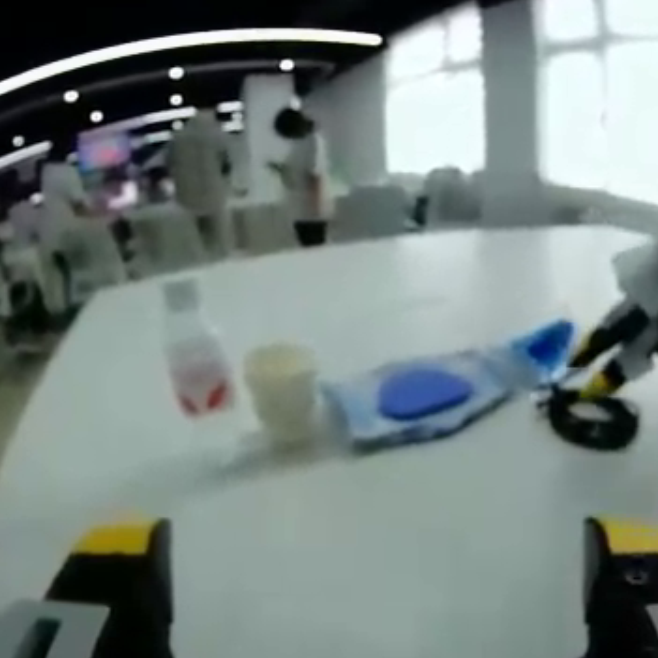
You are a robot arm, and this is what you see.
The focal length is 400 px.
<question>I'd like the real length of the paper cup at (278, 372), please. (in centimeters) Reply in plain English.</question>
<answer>From one end to the other, the paper cup at (278, 372) is roughly 9.4 cm.</answer>
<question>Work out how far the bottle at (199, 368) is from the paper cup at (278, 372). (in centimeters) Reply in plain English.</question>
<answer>From the bottle at (199, 368) to the paper cup at (278, 372) it is 7.0 cm.</answer>
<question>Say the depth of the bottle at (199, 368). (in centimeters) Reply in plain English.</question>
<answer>In camera coordinates, the bottle at (199, 368) has a depth of 29.8 cm.</answer>
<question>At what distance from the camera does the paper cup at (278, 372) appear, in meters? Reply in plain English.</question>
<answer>The distance between the lens and the paper cup at (278, 372) is 0.338 m.</answer>
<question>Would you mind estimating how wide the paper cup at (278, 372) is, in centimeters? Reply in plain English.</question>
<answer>The width of the paper cup at (278, 372) is 5.7 cm.</answer>
